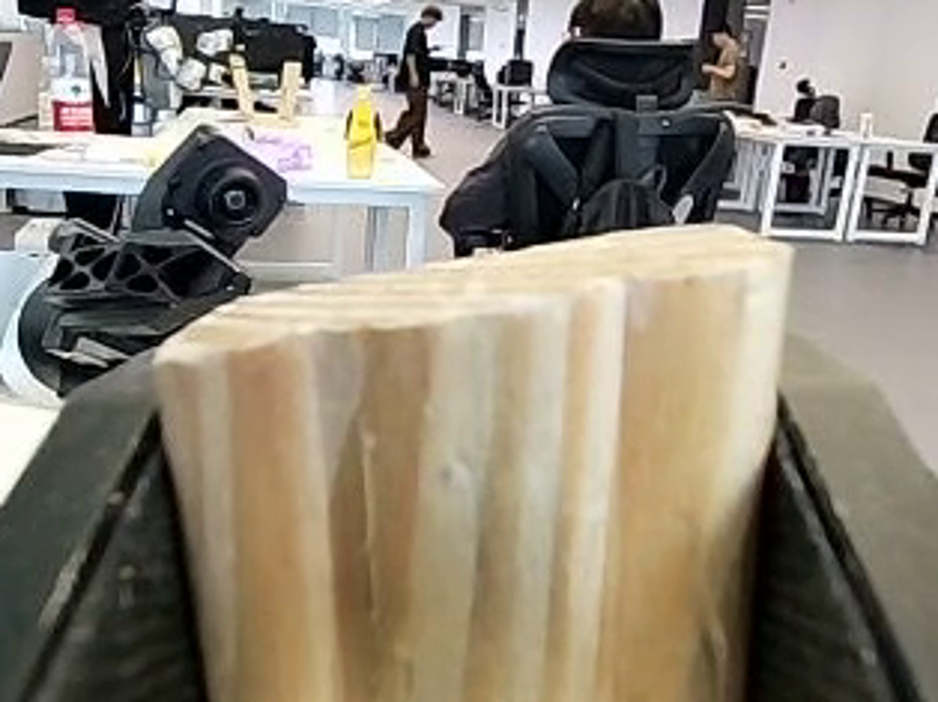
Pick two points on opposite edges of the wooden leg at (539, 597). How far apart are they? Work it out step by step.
Physical size ≈ 4.2 cm
Edges: (198, 597), (745, 597)
Apparent size = 745 − 198 = 547 px
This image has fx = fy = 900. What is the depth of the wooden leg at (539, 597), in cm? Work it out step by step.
Depth = focal length × physical size / apparent size = 900 × 4.2 / 547 = 6.9 cm
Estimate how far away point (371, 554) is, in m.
0.068
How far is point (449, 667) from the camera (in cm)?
7.1
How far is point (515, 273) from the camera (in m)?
0.067
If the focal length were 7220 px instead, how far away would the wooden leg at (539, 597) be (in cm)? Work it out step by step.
Depth = focal length × physical size / apparent size = 7220 × 4.2 / 547 = 55.4 cm
